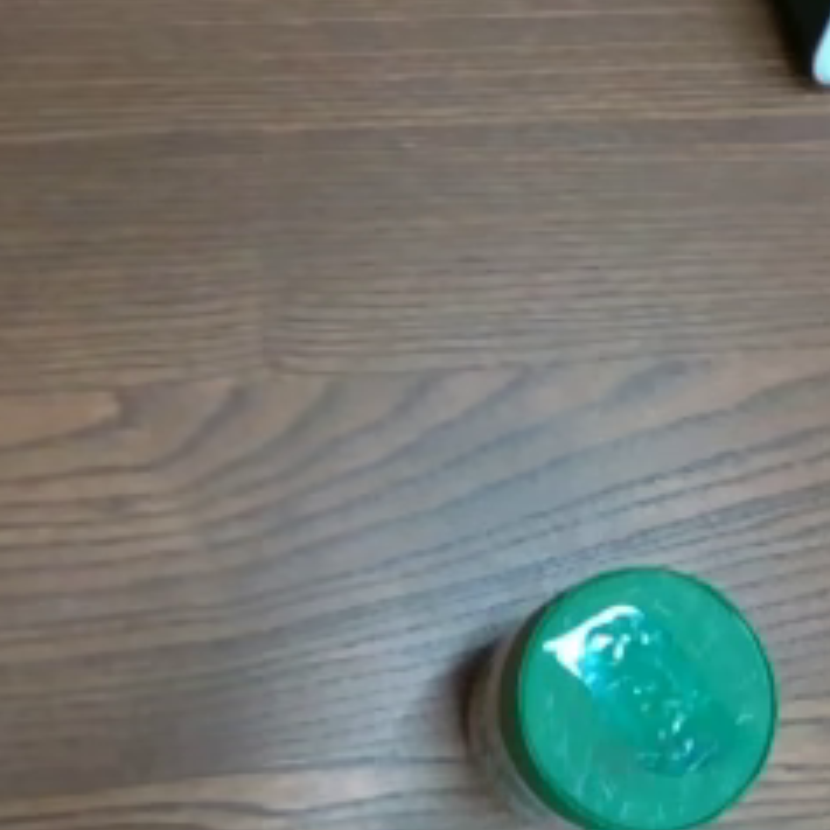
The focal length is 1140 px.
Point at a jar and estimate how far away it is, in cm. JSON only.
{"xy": [621, 698], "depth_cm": 27.0}
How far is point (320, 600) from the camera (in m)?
0.35
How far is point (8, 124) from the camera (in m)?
0.37
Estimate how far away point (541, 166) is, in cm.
39.2
